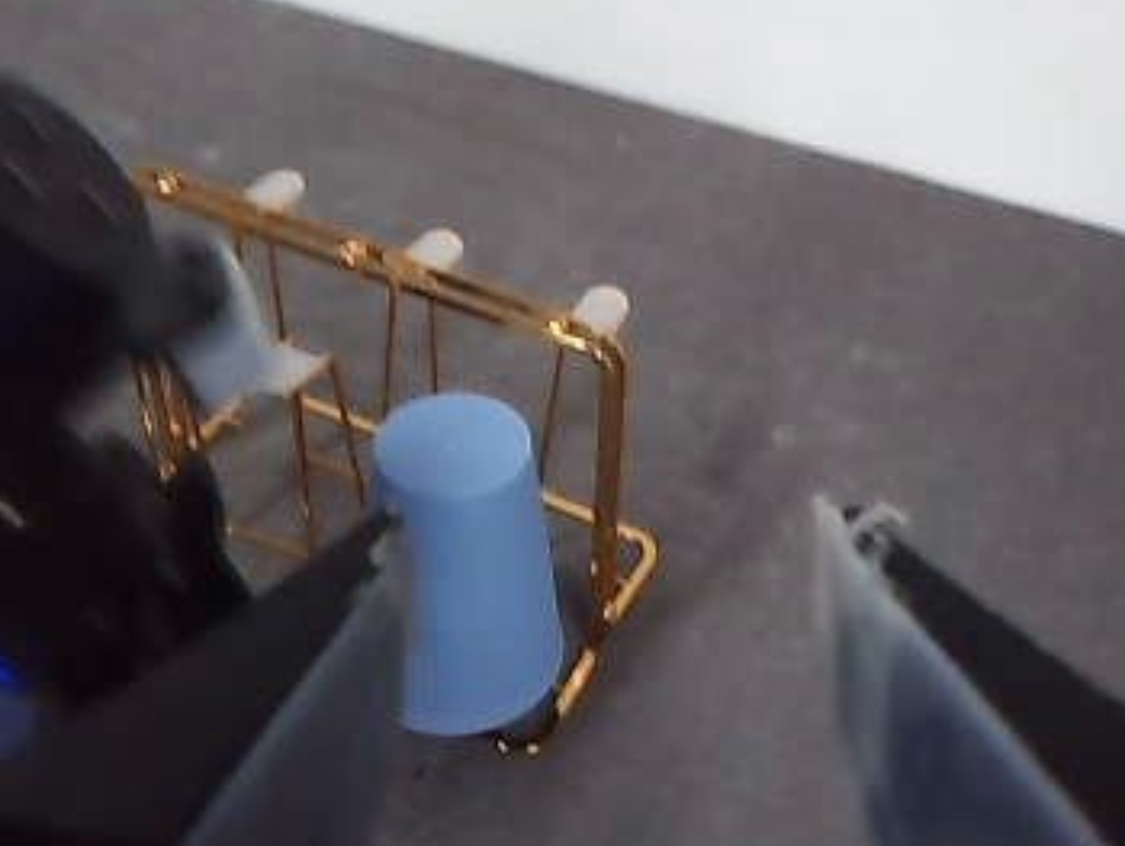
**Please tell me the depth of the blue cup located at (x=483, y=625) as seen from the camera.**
I'd estimate 20.2 inches.

